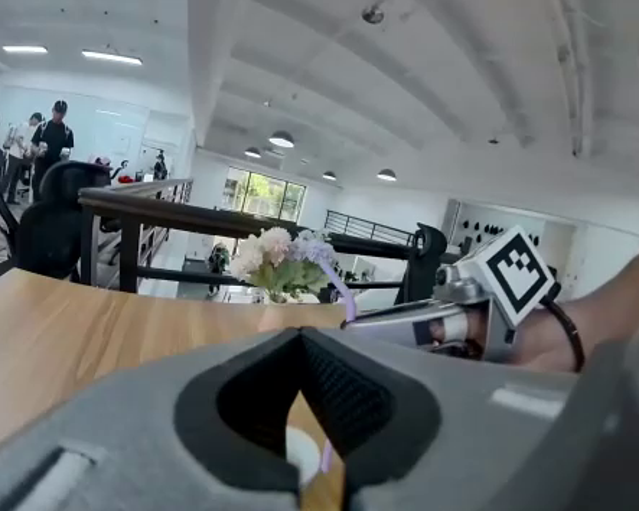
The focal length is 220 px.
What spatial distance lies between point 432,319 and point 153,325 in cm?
57.2

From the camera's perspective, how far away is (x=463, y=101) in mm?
3291

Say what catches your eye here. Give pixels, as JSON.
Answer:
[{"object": "pale cup", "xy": [303, 449]}]

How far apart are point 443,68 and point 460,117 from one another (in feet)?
5.799

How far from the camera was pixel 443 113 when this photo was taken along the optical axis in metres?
3.865

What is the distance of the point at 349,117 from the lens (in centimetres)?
479.7

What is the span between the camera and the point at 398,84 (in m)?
3.119

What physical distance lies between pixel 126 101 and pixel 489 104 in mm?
7413

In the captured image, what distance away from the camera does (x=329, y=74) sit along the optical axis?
3422mm

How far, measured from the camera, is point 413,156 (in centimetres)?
590.2

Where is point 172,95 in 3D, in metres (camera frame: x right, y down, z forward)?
(-3.169, -3.398, 3.325)

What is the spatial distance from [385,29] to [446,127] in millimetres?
3152

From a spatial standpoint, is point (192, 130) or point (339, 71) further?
point (192, 130)

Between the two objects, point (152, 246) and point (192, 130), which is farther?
point (192, 130)

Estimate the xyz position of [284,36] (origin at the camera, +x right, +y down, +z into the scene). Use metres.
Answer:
(-0.492, -3.522, 2.463)

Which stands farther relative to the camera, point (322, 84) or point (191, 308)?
point (322, 84)

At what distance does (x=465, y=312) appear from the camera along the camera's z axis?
0.162 meters

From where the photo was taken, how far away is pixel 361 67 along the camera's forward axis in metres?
3.024
